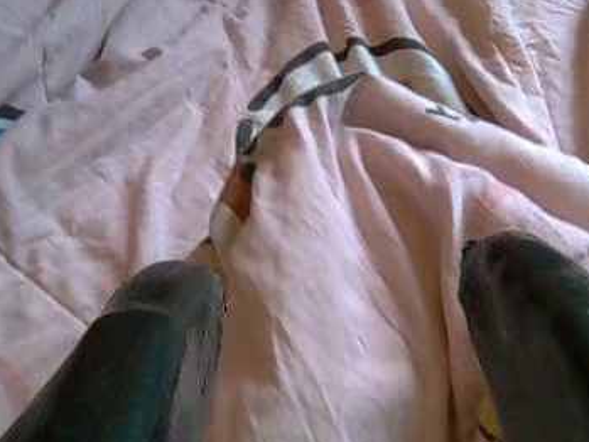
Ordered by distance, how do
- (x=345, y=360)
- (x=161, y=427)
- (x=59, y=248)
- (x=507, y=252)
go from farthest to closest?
(x=59, y=248), (x=345, y=360), (x=507, y=252), (x=161, y=427)

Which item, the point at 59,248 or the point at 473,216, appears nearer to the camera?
the point at 473,216

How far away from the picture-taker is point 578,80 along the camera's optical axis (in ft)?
1.535

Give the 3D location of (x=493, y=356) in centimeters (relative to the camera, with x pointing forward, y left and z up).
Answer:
(9.3, -2.8, -1.9)

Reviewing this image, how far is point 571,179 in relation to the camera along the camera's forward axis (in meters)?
0.309

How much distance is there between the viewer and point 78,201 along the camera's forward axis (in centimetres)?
41.8

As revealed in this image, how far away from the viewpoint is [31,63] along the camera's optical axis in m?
0.460

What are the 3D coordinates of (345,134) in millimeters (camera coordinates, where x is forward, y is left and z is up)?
(332, -24, 42)

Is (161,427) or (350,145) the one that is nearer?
(161,427)

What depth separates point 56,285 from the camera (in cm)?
38.8

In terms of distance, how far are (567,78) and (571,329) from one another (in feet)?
1.465

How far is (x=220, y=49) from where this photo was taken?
19.86 inches

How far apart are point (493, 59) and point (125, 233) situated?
27.5 centimetres

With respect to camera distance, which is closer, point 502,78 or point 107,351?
point 107,351

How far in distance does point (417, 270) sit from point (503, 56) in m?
0.241

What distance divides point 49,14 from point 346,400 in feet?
1.177

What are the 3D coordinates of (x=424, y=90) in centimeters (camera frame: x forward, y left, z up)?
(46.7, -8.9, 9.0)

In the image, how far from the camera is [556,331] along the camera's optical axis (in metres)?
0.070

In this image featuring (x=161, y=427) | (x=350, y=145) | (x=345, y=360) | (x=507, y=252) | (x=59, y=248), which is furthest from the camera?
(x=59, y=248)

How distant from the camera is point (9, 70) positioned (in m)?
0.451

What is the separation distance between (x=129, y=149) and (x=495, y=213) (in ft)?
0.818

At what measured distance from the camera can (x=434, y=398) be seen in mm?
281

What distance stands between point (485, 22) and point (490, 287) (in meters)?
0.448
